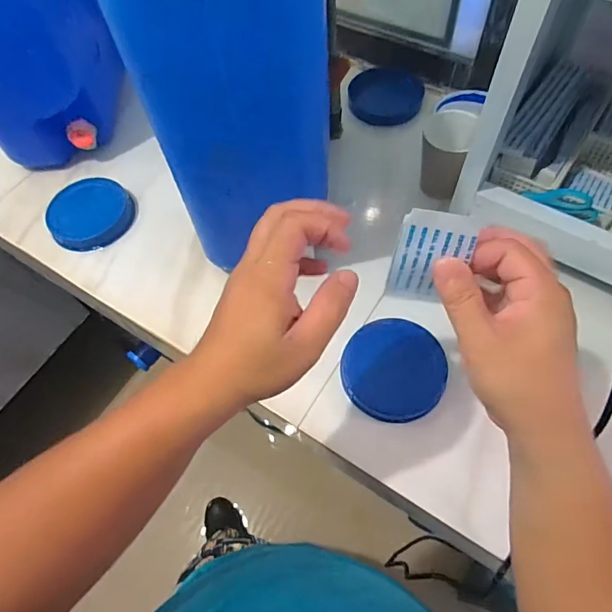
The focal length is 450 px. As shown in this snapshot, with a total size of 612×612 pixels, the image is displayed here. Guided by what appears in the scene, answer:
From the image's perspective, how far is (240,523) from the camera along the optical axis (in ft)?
4.089

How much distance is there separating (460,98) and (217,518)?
1158mm

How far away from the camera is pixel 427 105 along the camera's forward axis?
0.754 meters

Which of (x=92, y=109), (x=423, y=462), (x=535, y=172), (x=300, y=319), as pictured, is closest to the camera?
(x=300, y=319)

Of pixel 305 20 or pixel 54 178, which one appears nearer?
pixel 305 20

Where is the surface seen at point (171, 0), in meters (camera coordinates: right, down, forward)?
(-0.092, -0.209, 0.310)

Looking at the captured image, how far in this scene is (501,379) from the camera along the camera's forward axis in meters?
0.276

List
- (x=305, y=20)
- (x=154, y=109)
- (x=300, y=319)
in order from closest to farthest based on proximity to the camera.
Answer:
(x=300, y=319) → (x=305, y=20) → (x=154, y=109)

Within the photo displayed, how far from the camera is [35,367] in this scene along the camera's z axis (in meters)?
1.171

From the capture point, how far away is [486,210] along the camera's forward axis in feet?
1.844

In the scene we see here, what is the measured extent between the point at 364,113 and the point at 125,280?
1.509ft

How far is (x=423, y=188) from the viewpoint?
2.205 feet

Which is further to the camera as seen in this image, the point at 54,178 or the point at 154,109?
the point at 54,178

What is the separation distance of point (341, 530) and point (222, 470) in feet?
1.530

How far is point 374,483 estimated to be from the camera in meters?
0.503

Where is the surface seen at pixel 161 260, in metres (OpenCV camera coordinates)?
(-0.207, -0.065, 0.650)

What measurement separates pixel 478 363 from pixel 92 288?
0.542m

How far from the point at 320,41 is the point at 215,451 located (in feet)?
5.019

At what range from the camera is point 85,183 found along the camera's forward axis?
2.242 ft

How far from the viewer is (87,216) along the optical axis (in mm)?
661

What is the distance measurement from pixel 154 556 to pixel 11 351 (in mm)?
875

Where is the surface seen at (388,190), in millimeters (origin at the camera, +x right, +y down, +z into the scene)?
(129, -180, 708)

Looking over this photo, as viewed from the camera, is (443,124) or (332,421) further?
(443,124)
